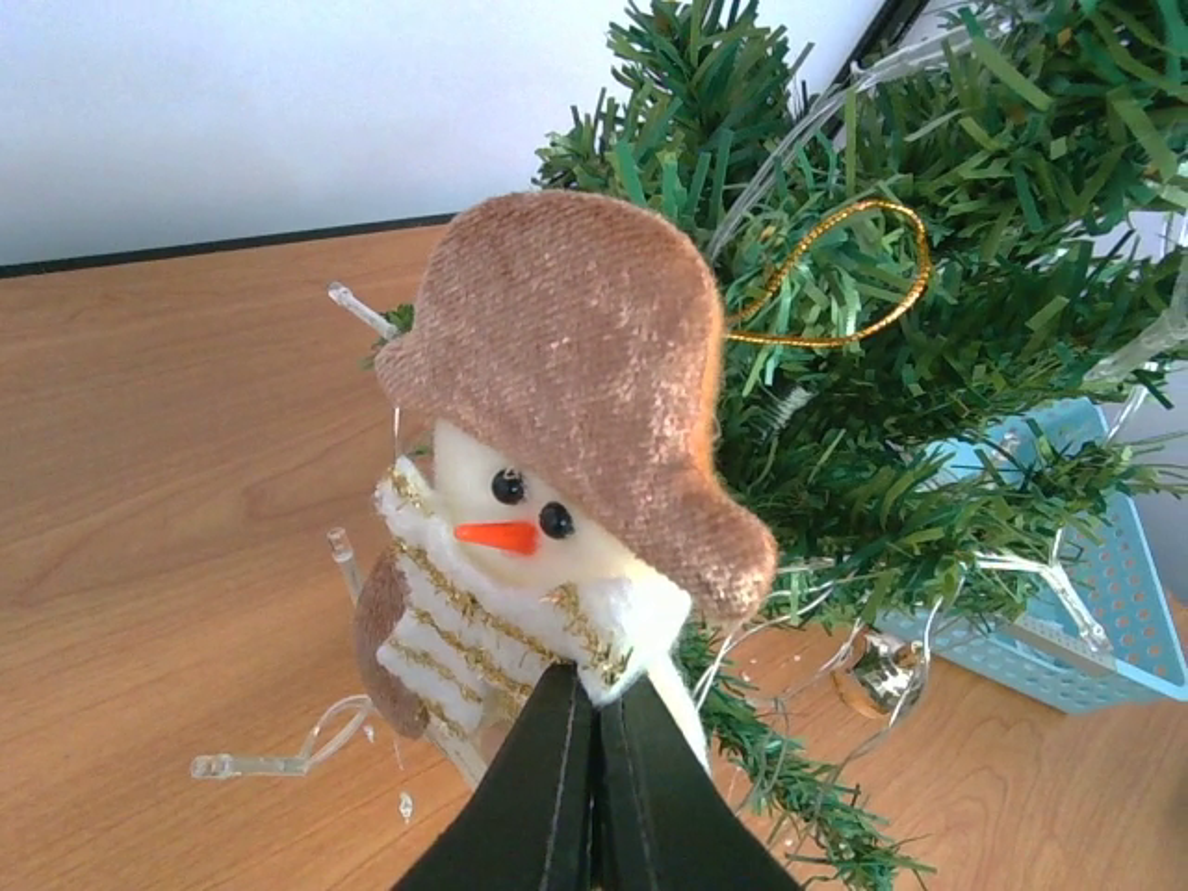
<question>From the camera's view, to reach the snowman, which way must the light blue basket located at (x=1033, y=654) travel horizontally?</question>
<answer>Left.</answer>
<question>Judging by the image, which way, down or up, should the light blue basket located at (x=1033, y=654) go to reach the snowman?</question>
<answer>Up.</answer>
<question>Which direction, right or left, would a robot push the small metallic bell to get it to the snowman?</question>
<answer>Left.</answer>
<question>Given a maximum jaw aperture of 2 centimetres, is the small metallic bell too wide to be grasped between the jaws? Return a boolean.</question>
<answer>True</answer>
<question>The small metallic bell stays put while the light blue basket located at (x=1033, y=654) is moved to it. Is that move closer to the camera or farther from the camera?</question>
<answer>Closer.</answer>
